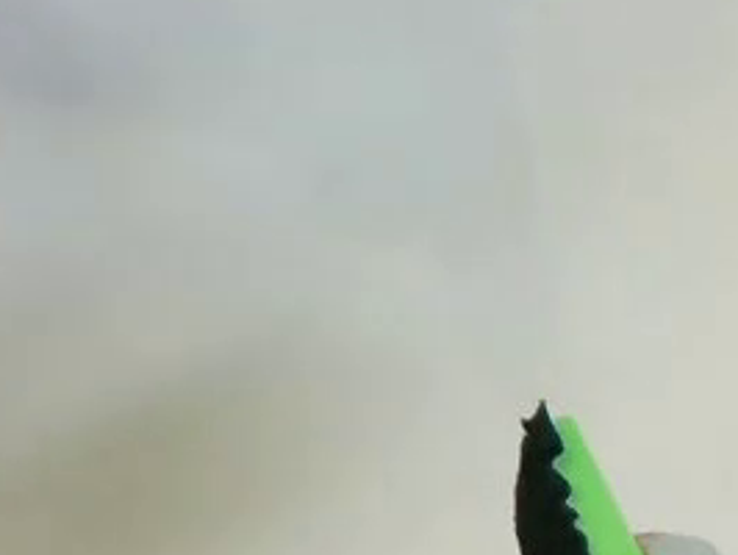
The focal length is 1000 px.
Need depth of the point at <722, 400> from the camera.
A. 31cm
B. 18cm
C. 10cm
A. 31cm
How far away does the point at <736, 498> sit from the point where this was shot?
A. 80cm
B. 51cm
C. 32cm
C. 32cm
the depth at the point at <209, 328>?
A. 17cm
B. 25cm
B. 25cm
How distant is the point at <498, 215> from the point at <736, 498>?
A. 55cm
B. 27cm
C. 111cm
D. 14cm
D. 14cm
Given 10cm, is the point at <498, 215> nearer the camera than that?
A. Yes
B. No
B. No
